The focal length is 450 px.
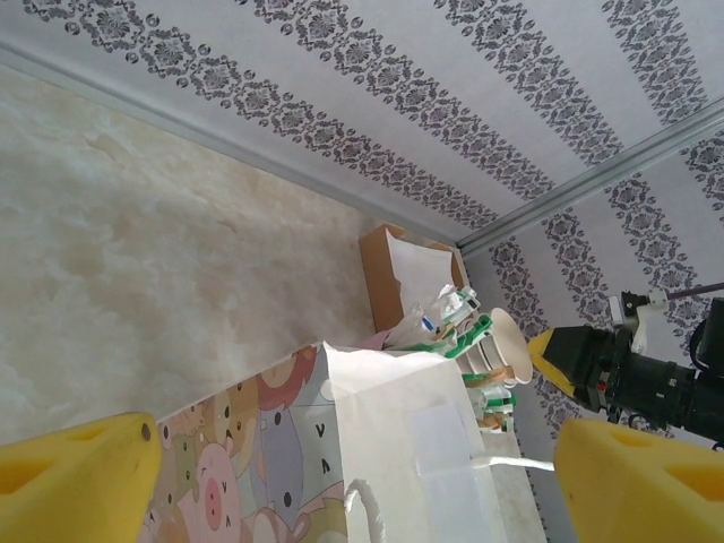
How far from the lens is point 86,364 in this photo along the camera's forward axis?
1.242 feet

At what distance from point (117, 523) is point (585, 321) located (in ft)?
3.02

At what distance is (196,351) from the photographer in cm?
45.6

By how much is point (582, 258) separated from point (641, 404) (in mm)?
533

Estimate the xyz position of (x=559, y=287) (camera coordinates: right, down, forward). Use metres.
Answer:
(0.419, 0.026, 0.906)

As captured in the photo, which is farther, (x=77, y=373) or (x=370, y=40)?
(x=370, y=40)

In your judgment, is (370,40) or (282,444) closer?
(282,444)

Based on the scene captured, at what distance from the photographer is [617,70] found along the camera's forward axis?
64.8cm

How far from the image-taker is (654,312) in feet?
1.49

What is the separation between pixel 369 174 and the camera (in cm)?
77.3

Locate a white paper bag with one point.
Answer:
[419, 441]

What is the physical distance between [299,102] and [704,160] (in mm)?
704

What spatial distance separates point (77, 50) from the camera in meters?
0.48

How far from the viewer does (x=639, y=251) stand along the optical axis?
81.2 cm

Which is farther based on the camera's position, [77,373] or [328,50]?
[328,50]

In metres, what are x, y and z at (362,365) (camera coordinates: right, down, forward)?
(0.004, 0.045, 0.221)

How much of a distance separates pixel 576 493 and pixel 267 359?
454mm

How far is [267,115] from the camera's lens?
2.015 feet
